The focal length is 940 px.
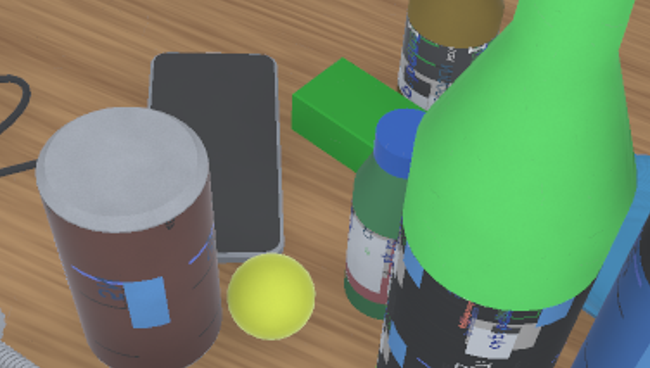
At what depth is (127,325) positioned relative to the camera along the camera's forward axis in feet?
1.38

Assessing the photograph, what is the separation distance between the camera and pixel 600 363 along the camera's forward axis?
36.9cm

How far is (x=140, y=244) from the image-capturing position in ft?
1.24

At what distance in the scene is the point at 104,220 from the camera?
368mm
